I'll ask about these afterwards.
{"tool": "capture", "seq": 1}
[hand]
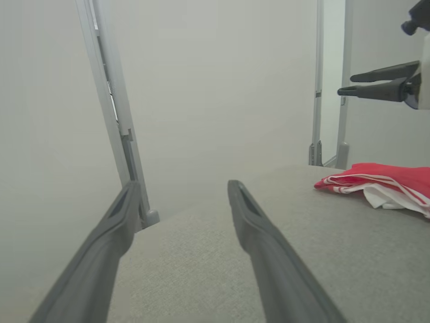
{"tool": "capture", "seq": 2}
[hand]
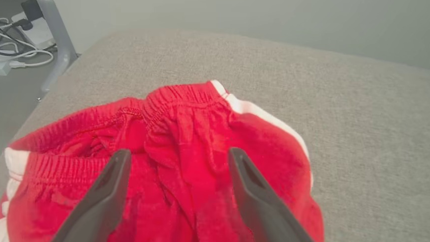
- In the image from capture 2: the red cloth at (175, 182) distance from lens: 13.2 centimeters
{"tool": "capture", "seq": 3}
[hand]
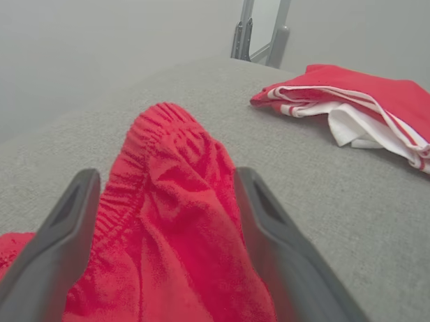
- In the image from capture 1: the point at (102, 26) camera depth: 49.6 centimeters
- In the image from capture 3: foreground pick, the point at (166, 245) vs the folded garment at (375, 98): the point at (166, 245)
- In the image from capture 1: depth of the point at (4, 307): 22.6 centimeters
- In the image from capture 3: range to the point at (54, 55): 59.2 centimeters
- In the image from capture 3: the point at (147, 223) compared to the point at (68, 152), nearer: the point at (147, 223)
